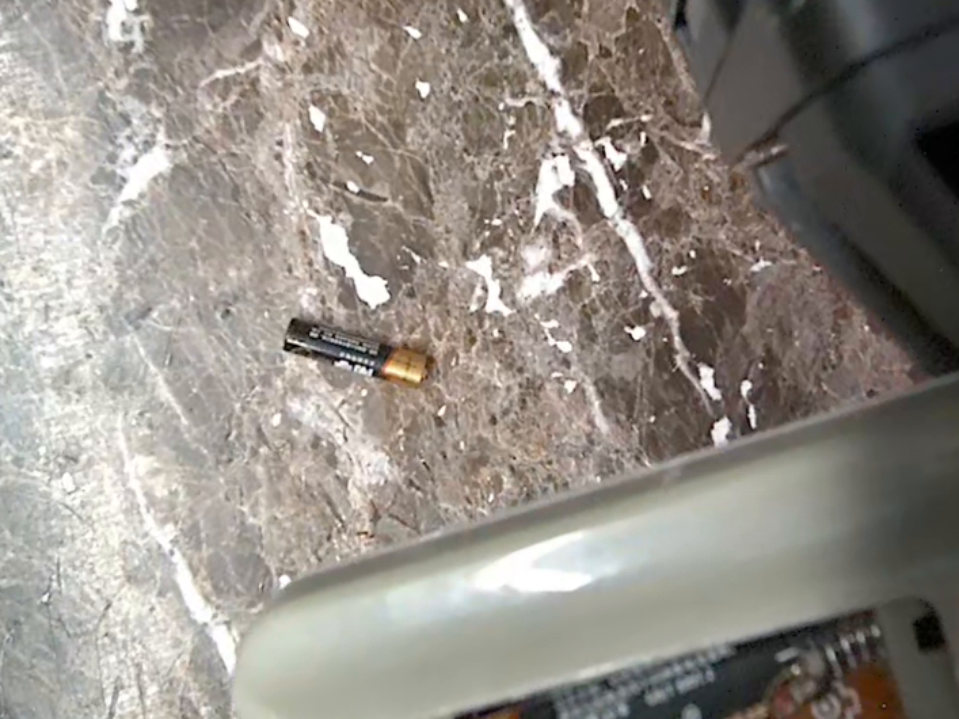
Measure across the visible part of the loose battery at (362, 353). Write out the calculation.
True span: about 4.6 cm
Edges: (283, 334), (433, 371)
Span in the image = sqrt((433 - 283)^2 + (371 - 334)^2) = 154 px
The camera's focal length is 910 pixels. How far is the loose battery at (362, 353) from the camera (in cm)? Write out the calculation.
Distance = focal length * true span / span in the image = 910 * 4.6 / 154 = 27.2 cm
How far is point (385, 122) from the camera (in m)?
0.284
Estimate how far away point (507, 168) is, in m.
0.289
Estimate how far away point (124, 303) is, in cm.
27.7
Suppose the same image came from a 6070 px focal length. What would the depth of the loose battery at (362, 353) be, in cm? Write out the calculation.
Distance = focal length * true span / span in the image = 6070 * 4.6 / 154 = 181.3 cm
